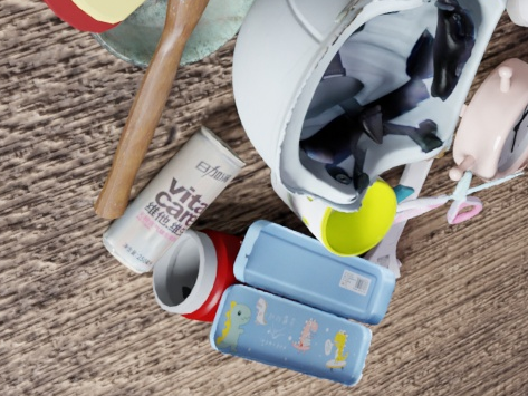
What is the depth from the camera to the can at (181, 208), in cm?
91.9
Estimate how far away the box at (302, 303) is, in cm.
98.4
